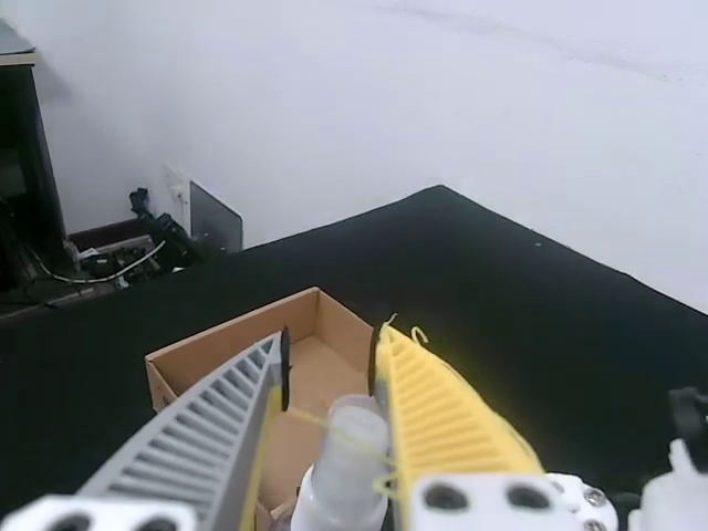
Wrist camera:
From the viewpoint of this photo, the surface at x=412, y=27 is 74 centimeters away.
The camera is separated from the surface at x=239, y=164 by 123 centimeters.
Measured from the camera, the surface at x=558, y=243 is 71 centimeters away.
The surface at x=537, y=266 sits 65 centimeters from the camera.
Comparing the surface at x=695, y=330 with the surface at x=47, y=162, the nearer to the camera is the surface at x=695, y=330.
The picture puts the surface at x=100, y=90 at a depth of 147 centimeters.
